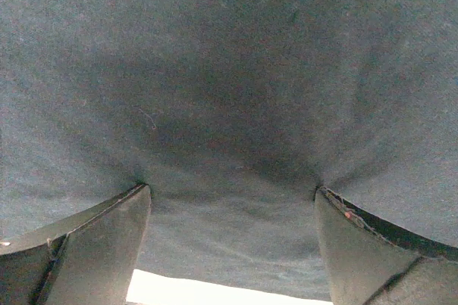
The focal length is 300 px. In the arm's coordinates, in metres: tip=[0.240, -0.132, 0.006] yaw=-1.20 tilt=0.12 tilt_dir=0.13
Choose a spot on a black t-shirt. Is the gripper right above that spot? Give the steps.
Black t-shirt: at (243, 63)
Spot straight below the gripper: (231, 191)
Error right in the picture ≈ 0.006 m
Error up in the picture ≈ 0.070 m
Picture right, in the arm's axes = (cos(yaw), sin(yaw)) = (cos(-1.20), sin(-1.20)) = (0.362, -0.932)
Picture up, in the arm's axes = (-sin(yaw), cos(yaw)) = (0.932, 0.362)
Move = error right × picture right + error up × picture up = 0.006 × (0.362, -0.932) + 0.070 × (0.932, 0.362) = (0.067, 0.020) m
Target = tip + move = (0.240, -0.132) + (0.067, 0.020) = (0.307, -0.112) m
Length of the move = √(0.067² + 0.020²) = 0.070 m
Lined up (within 0.02 m)? 0.070 ≥ 0.02, so no
